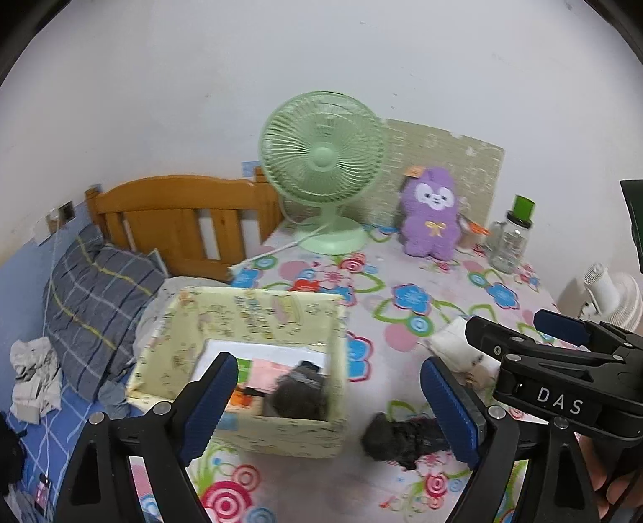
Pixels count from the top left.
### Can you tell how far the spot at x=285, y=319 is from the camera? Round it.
Approximately 11 inches

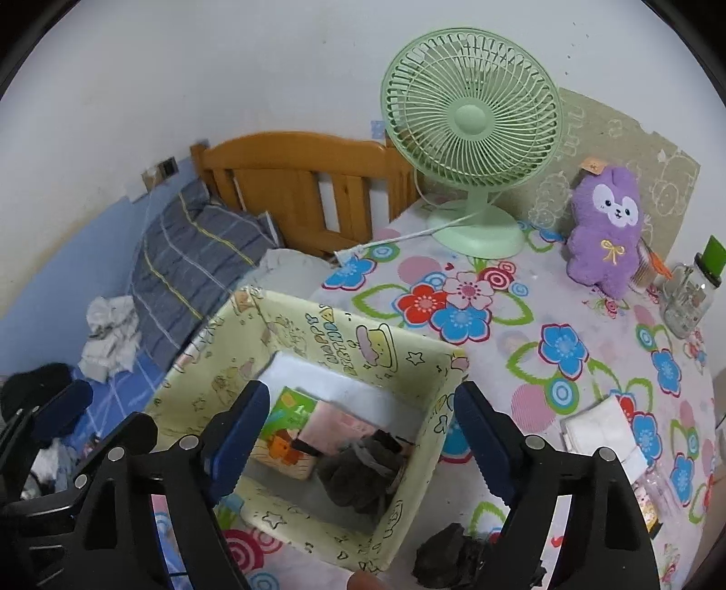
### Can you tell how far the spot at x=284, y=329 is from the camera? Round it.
Approximately 10 inches

